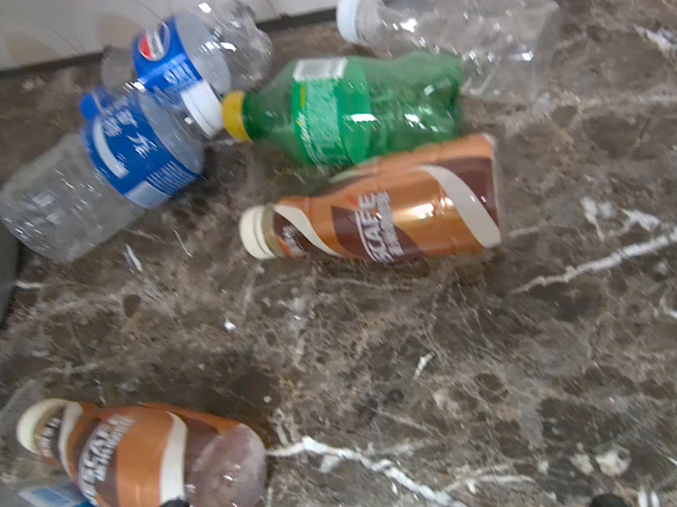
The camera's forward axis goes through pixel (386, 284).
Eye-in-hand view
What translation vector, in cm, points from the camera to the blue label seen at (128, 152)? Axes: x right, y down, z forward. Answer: (-17.3, -8.3, 26.7)
